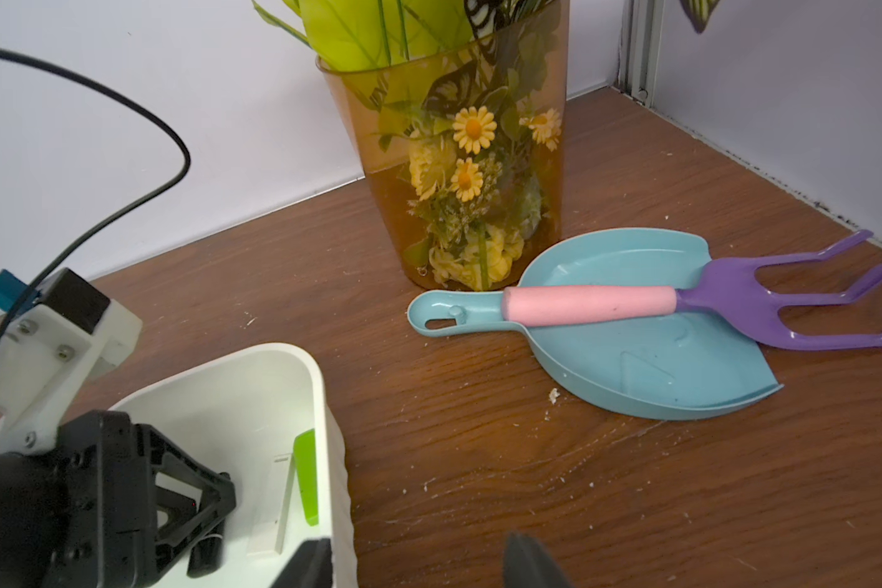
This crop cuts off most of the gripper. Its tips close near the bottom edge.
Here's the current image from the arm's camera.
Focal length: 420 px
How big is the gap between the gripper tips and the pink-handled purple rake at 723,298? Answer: 10.3 in
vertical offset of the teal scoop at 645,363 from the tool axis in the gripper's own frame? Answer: down: 1.8 in
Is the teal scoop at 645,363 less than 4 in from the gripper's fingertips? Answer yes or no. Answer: no
